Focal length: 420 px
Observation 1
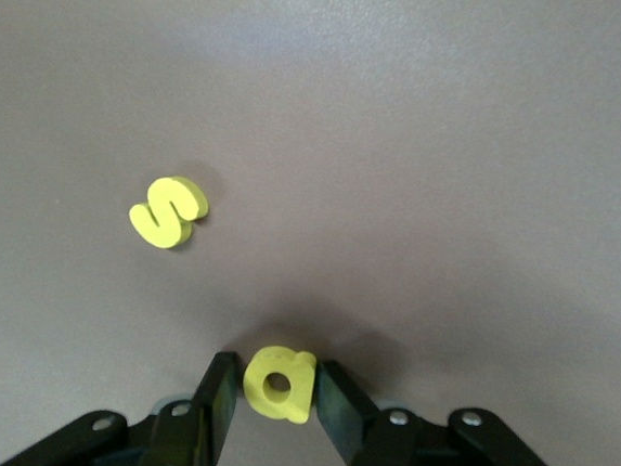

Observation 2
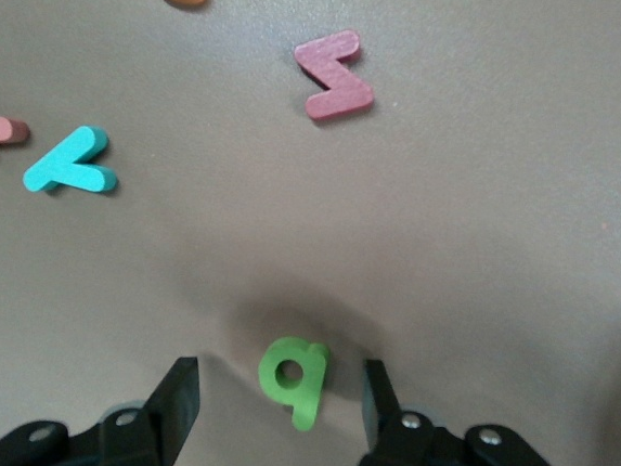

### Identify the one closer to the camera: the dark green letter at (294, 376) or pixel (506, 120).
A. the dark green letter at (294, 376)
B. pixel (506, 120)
B

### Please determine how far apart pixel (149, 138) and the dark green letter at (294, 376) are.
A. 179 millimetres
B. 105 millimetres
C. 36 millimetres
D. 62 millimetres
B

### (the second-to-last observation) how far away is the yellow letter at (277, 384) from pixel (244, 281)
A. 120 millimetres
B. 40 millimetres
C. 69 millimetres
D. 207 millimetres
B

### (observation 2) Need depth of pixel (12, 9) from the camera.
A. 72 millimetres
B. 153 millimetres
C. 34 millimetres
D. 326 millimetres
B

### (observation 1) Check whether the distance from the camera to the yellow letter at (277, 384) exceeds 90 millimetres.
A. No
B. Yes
B

